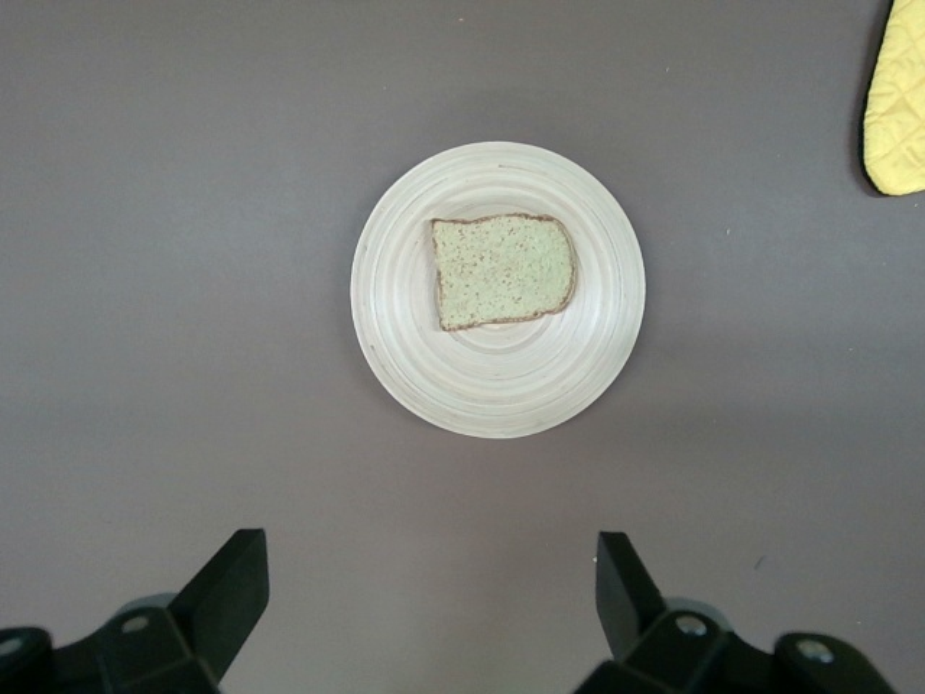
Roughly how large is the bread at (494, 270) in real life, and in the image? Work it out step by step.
Actual size ≈ 14.3 cm
Opposite edges: (438, 275), (575, 263)
Size in the image = √((575 − 438)² + (275 − 263)²) = 138 px
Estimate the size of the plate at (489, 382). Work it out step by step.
Actual size ≈ 30.9 cm
Opposite edges: (497, 142), (497, 437)
Size in the image = 437 − 142 = 295 px
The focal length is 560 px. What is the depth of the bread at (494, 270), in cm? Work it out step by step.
Depth = focal length × actual size / size in the image = 560 × 14.3 / 138 = 58.0 cm
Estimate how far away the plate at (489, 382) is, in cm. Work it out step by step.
Depth = focal length × actual size / size in the image = 560 × 30.9 / 295 = 58.7 cm
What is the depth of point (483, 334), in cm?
61.4
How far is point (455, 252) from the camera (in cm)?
58.4
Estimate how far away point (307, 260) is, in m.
0.62
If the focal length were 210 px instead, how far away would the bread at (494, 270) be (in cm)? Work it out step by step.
Depth = focal length × actual size / size in the image = 210 × 14.3 / 138 = 21.8 cm
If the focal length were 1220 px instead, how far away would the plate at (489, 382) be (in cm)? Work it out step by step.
Depth = focal length × actual size / size in the image = 1220 × 30.9 / 295 = 127.8 cm
